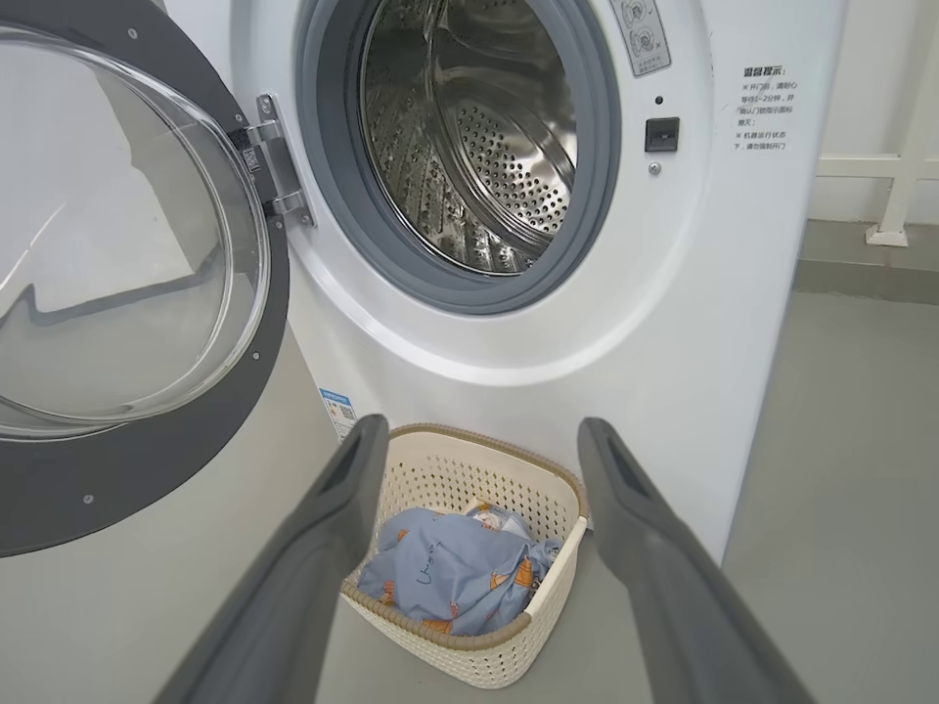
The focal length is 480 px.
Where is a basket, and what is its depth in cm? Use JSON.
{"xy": [453, 467], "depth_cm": 60.3}
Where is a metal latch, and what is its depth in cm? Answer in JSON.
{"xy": [266, 150], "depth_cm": 48.1}
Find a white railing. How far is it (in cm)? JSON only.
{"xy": [910, 167], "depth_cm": 82.6}
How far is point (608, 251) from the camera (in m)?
0.387
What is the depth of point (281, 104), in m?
0.470
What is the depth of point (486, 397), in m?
0.536
